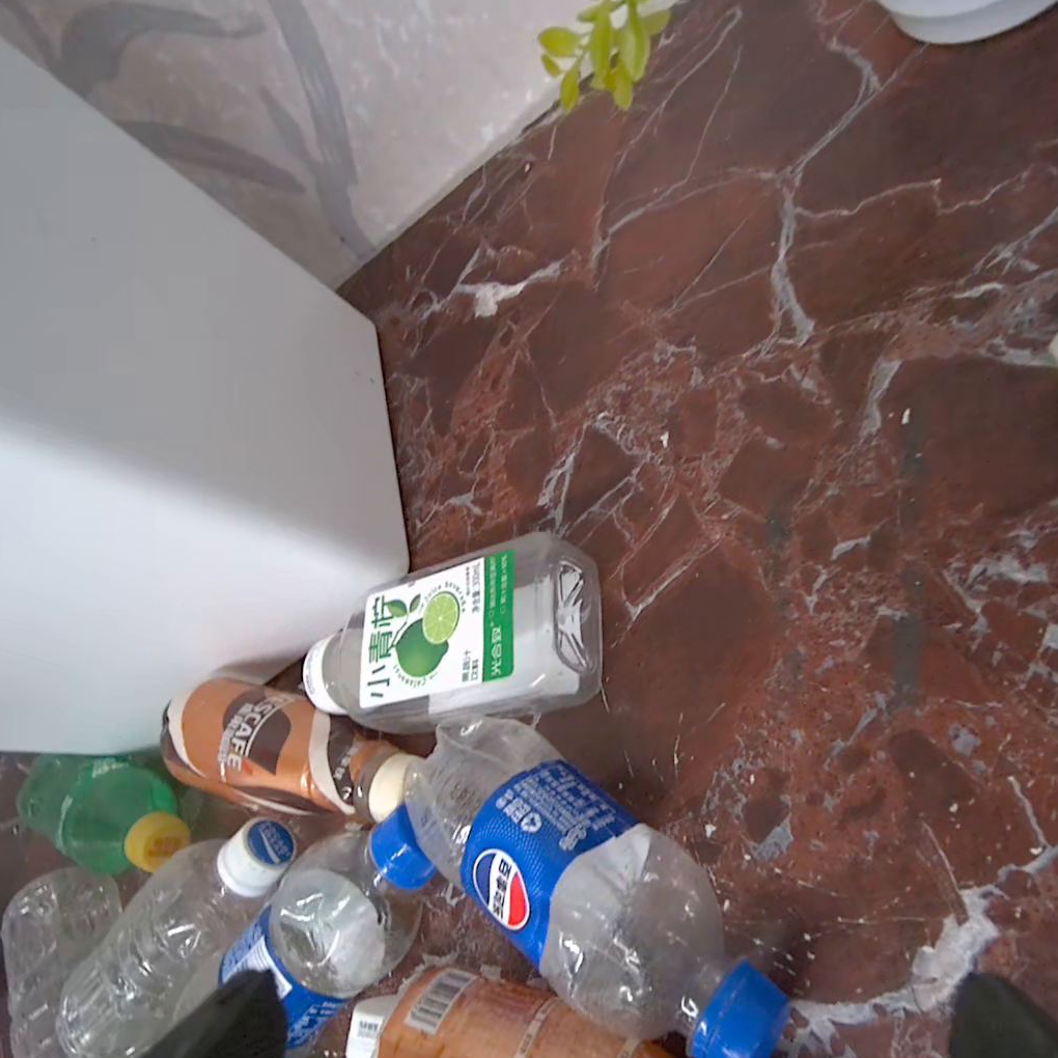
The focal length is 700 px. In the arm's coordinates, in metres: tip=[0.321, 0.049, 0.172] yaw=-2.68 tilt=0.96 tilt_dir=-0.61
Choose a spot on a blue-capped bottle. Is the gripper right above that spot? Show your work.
Blue-capped bottle: at (581, 881)
Where the gripper would land: (892, 920)
Error right in the image ≈ -0.081 m
Error up in the image ≈ 0.012 m
Image right, in the arm's axes = (cos(yaw), sin(yaw)) = (cos(-2.68), sin(-2.68)) = (-0.895, -0.445)
Image up, in the arm's axes = (-sin(yaw), cos(yaw)) = (0.445, -0.895)
Move = error right * image right + error up * image up = -0.081 * (-0.895, -0.445) + 0.012 * (0.445, -0.895) = (0.078, 0.025) m
New position = tip + move = (0.321, 0.049) + (0.078, 0.025) = (0.399, 0.074) m
Length of the move = sqrt(0.078^2 + 0.025^2) = 0.082 m
Lined up (within 0.02 m)? 0.082 >= 0.02, so no
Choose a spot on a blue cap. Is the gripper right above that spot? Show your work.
Blue cap: at (747, 1015)
Where the gripper would land: (892, 920)
Error right in the image ≈ -0.035 m
Error up in the image ≈ -0.023 m
Image right, in the arm's axes = (cos(yaw), sin(yaw)) = (cos(-2.68), sin(-2.68)) = (-0.895, -0.445)
Image up, in the arm's axes = (-sin(yaw), cos(yaw)) = (0.445, -0.895)
Move = error right * image right + error up * image up = -0.035 * (-0.895, -0.445) + (-0.023) * (0.445, -0.895) = (0.021, 0.036) m
New position = tip + move = (0.321, 0.049) + (0.021, 0.036) = (0.342, 0.085) m
Length of the move = sqrt(0.021^2 + 0.036^2) = 0.042 m
Lined up (within 0.02 m)? 0.042 >= 0.02, so no
